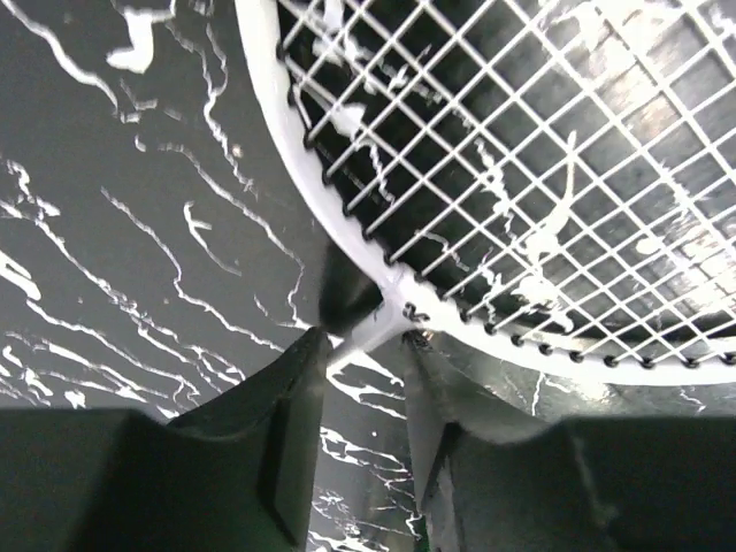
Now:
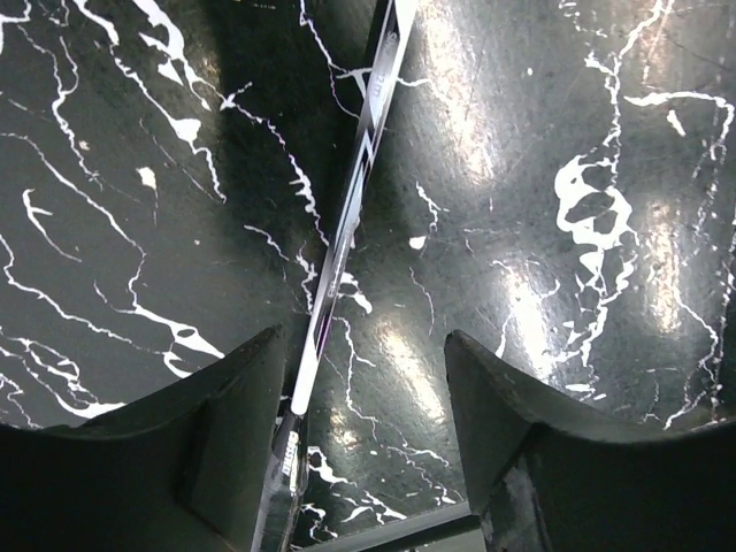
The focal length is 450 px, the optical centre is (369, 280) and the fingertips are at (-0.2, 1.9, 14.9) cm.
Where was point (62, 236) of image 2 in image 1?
[222, 250]
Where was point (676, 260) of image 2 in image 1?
out of view
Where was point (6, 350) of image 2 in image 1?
[182, 356]
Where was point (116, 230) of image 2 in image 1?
[274, 242]
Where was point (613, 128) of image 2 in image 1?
out of view
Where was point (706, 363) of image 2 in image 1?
out of view
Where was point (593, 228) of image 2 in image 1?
out of view
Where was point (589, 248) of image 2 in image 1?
out of view
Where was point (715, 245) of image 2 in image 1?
out of view
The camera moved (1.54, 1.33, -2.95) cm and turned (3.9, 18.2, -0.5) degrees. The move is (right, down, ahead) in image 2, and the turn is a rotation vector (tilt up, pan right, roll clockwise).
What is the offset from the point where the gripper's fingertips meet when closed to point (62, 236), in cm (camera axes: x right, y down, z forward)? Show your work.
Match in image 1: (222, 250)
Lens distortion: small
Corrected for the turn = (222, 250) rotated by (-3.9, -18.2, 0.5) degrees = (39, 276)
Shift in y = 276 - 236 = 40 px
Pixels from centre = 276 - 280 = -4 px
Depth = (focal length * move down - pixels from centre * move ahead) / shift = (450 * 1.33 - (-4) * (-2.95)) / 40 = (598.5 - 11.8) / 40 = 586.7 / 40 = 14.7 cm
Right of the camera ≈ -10.2 cm
Down from the camera ≈ -1.5 cm
From the fingertips = (right, down, depth) - fingertips = (-10.2, -1.5, 14.7) - (-0.2, 1.9, 14.9) = (-10.0, -3.4, -0.2) cm
If I closed now, would that point be between the fingertips? no
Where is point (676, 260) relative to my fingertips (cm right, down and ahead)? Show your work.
Match in image 1: out of view, so can't triangulate
Depth by eye ≈ 17.7 cm
Right of the camera = (x - centre x) * depth / focal length = (676 - 369) * 17.7 / 450 = 12.1 cm
Down from the camera = (y - centre y) * depth / focal length = (260 - 280) * 17.7 / 450 = -0.8 cm
From the fingertips = (right, down, depth) - fingertips = (12.1, -0.8, 17.7) - (-0.2, 1.9, 14.9) = (12.3, -2.7, 2.8) cm
If I closed now, would that point be between the fingertips? no
